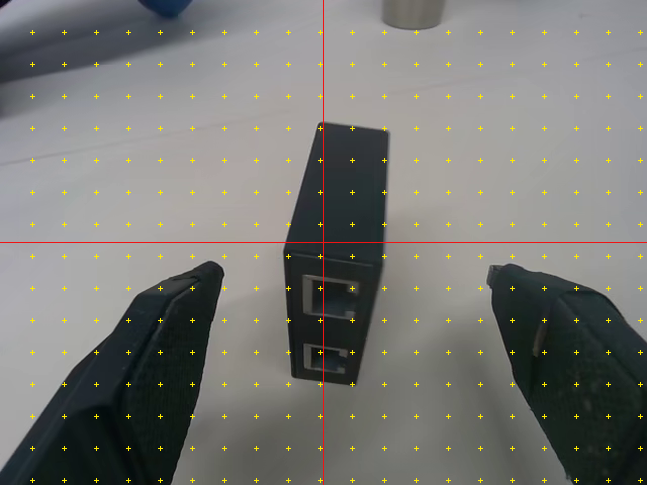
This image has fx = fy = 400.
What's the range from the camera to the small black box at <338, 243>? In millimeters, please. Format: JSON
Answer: {"value_mm": 82}
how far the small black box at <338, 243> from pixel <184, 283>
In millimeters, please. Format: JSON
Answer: {"value_mm": 33}
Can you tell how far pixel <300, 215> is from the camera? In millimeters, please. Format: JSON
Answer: {"value_mm": 88}
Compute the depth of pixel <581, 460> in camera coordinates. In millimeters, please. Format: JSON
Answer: {"value_mm": 64}
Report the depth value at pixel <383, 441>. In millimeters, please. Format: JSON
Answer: {"value_mm": 101}
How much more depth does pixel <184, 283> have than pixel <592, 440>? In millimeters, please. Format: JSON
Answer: {"value_mm": 22}
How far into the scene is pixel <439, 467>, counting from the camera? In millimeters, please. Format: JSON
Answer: {"value_mm": 89}
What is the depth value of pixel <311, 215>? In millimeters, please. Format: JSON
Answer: {"value_mm": 88}
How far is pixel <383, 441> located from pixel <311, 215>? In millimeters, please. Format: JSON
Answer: {"value_mm": 61}
